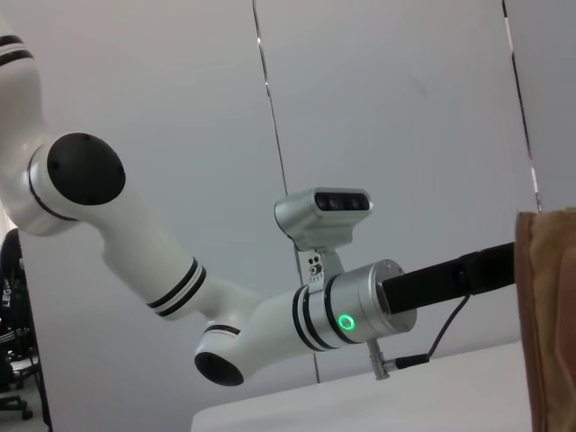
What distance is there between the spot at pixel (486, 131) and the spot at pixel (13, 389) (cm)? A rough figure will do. 294 cm
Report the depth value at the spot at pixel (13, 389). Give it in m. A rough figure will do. 2.94 m
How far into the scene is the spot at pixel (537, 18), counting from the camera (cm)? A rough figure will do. 86 cm
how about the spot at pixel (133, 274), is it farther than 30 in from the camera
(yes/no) no
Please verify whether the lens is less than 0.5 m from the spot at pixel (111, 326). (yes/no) no
